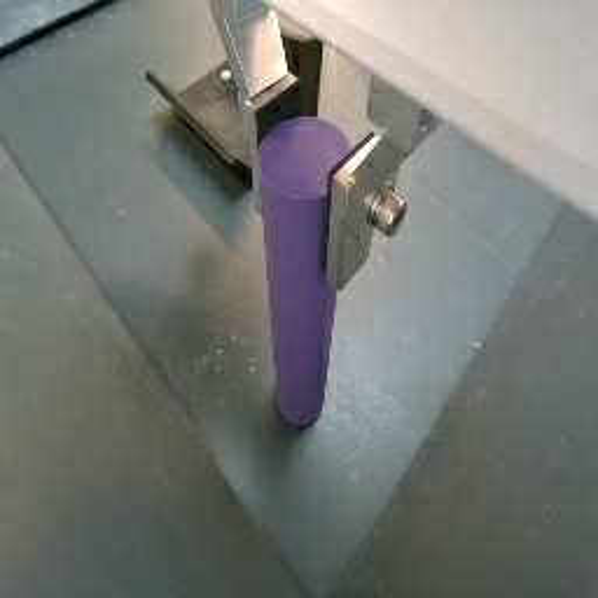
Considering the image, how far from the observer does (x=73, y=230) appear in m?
0.30

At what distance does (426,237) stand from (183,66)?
288 mm

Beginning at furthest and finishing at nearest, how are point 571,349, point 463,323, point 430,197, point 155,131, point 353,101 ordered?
point 353,101, point 155,131, point 430,197, point 463,323, point 571,349

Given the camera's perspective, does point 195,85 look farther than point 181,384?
Yes

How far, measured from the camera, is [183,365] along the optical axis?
255 mm

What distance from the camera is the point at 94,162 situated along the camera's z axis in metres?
0.33

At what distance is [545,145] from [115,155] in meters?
0.35

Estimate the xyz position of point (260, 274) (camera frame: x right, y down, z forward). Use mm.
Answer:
(-25, -14, 288)

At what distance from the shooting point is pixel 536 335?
237mm

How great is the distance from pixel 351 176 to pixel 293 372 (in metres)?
0.10

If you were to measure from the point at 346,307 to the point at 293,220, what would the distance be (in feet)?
0.53

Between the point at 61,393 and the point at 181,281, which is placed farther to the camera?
the point at 181,281

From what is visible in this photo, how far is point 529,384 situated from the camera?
0.21m

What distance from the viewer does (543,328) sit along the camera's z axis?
0.24 meters

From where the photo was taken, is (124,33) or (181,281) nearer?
(181,281)

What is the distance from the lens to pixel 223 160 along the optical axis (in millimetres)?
337

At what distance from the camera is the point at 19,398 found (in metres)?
0.17

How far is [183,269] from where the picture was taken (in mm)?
287

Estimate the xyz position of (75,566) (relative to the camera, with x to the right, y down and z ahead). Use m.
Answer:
(-0.086, 0.080, 0.143)

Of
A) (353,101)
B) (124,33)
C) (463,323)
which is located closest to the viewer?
(463,323)

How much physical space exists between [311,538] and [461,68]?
20.4 cm

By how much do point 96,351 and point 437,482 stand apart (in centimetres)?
20.9

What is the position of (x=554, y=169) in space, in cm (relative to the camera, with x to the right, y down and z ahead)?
(4.5, -1.7, 6.2)
